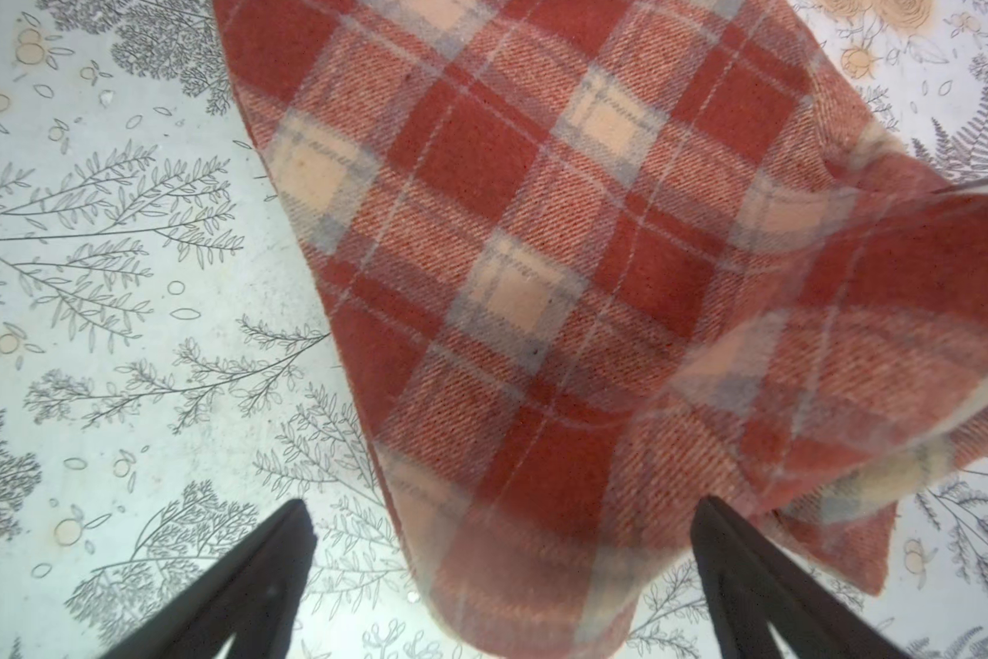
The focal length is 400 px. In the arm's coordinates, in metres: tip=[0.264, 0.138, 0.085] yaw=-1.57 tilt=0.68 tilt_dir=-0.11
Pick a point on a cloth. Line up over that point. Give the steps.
Cloth: at (661, 293)
Where the gripper would land: (485, 470)
Offset right in the image ≈ 0.081 m
Offset up in the image ≈ 0.069 m
Image right, in the arm's axes = (cos(yaw), sin(yaw)) = (cos(-1.57), sin(-1.57)) = (0.001, -1.000)
Image up, in the arm's axes = (-sin(yaw), cos(yaw)) = (1.000, 0.001)
Move = offset right × image right + offset up × image up = 0.081 × (0.001, -1.000) + 0.069 × (1.000, 0.001) = (0.069, -0.081) m
New position = tip + move = (0.264, 0.138) + (0.069, -0.081) = (0.333, 0.057) m
Length of the move = √(0.069² + (-0.081)²) = 0.106 m
Lined up already (within 0.02 m)? 0.106 ≥ 0.02, so no
